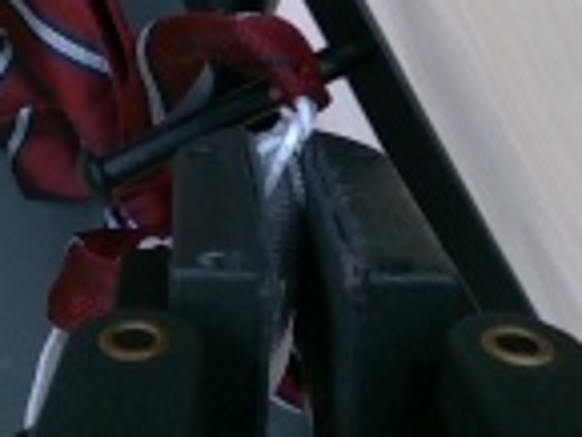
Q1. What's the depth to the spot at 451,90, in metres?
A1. 0.318 m

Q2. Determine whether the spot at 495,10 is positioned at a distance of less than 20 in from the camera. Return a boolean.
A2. true

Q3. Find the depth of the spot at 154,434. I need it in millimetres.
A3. 62 mm

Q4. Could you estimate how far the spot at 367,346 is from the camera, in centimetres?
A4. 7.8 cm

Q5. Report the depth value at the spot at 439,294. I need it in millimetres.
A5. 77 mm

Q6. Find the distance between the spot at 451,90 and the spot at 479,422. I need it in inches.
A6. 10.3 in

